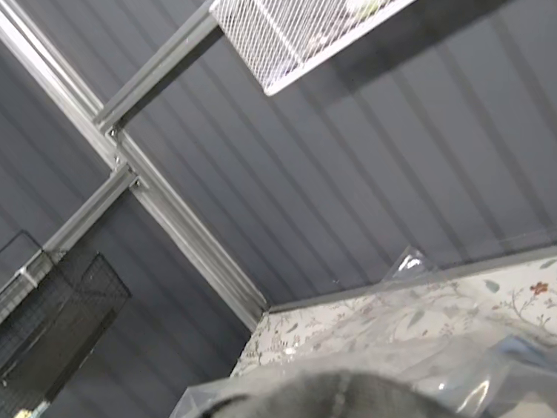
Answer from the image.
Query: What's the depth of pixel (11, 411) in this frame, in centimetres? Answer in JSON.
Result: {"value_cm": 60}
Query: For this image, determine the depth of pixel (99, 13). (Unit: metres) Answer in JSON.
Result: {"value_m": 0.74}
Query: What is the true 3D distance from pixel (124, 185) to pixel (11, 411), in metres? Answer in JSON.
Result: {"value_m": 0.40}
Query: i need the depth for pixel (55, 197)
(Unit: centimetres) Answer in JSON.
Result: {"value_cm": 78}
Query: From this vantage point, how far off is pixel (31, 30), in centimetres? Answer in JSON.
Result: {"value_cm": 81}
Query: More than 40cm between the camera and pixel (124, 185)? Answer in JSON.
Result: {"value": true}
